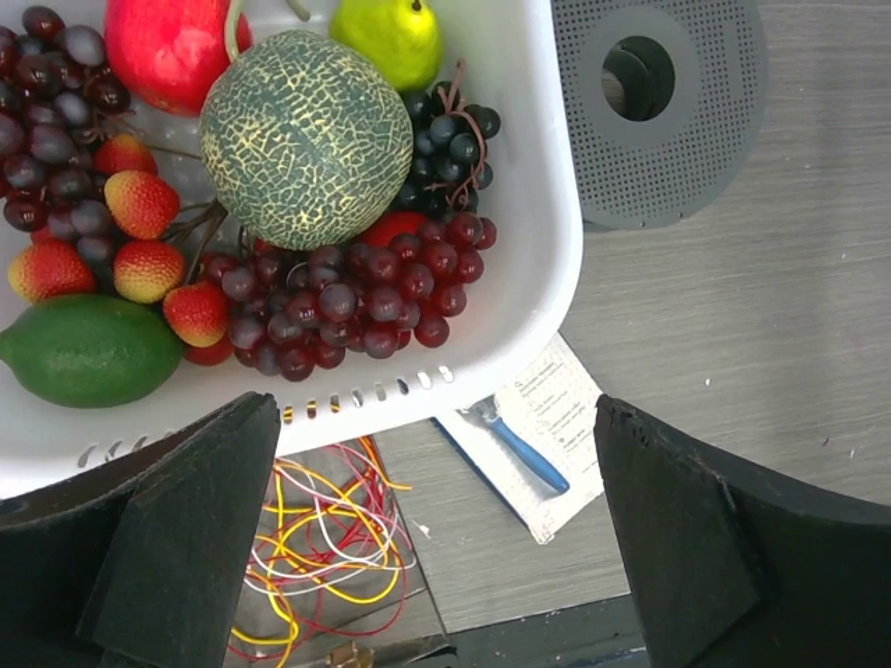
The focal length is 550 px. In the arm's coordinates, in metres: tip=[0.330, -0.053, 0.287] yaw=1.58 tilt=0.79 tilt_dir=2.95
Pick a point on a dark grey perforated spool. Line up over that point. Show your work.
Dark grey perforated spool: at (650, 166)
Spot straight below the gripper: (380, 340)
Gap right in the image ≈ 0.189 m
Gap up in the image ≈ 0.110 m
Image right, in the arm's axes = (cos(yaw), sin(yaw)) = (cos(1.58), sin(1.58)) = (-0.009, 1.000)
Image up, in the arm's axes = (-sin(yaw), cos(yaw)) = (-1.000, -0.009)
Move = gap right × image right + gap up × image up = 0.189 × (-0.009, 1.000) + 0.110 × (-1.000, -0.009) = (-0.112, 0.188) m
Target = tip + move = (0.330, -0.053) + (-0.112, 0.188) = (0.218, 0.135) m
Length of the move = √((-0.112)² + 0.188²) = 0.219 m
Lined up before the move (within 0.02 m)? 0.219 ≥ 0.02, so no
